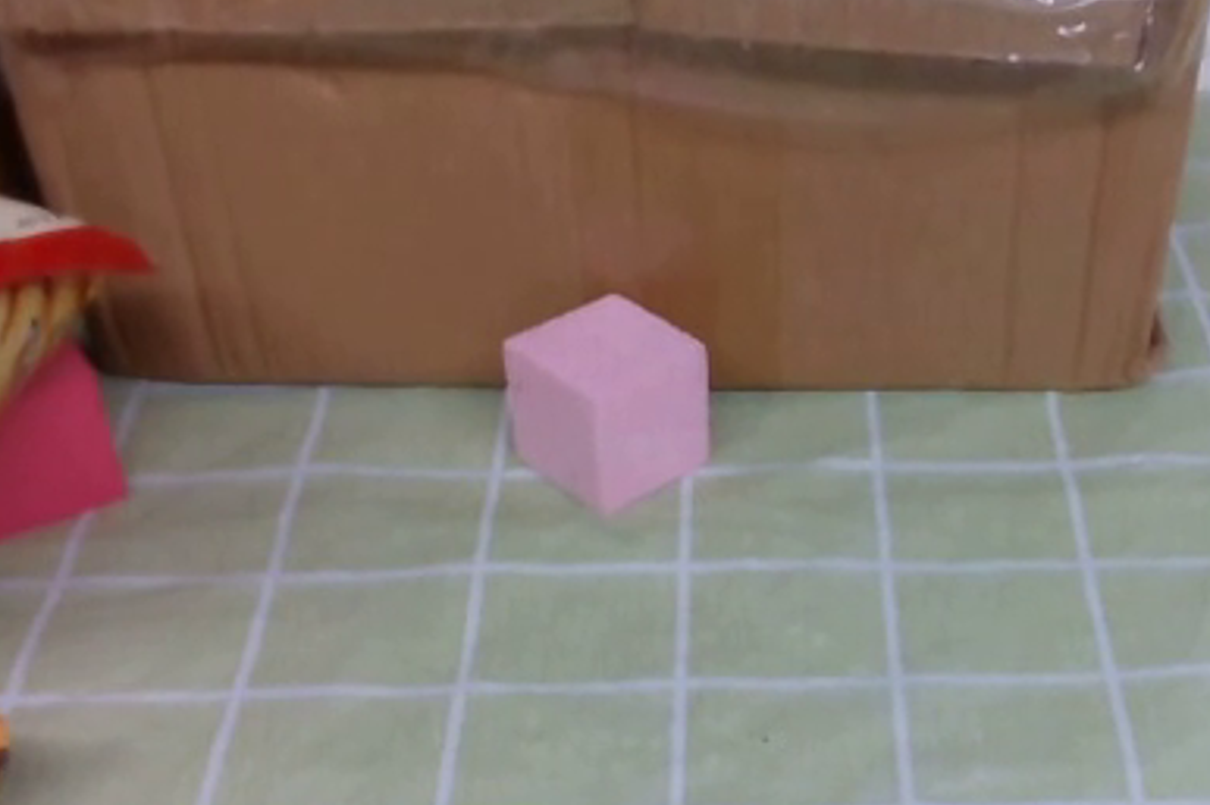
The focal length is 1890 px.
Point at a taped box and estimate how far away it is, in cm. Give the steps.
Location: (612, 173)
Edges: (14, 108), (1192, 108)
Apparent span = 1192 - 14 = 1178 px
True span ≈ 27.9 cm
Depth = focal length · true span / apparent span = 1890 · 27.9 / 1178 = 44.8 cm
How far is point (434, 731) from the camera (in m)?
0.417
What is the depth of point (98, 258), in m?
0.428
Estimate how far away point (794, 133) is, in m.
0.459
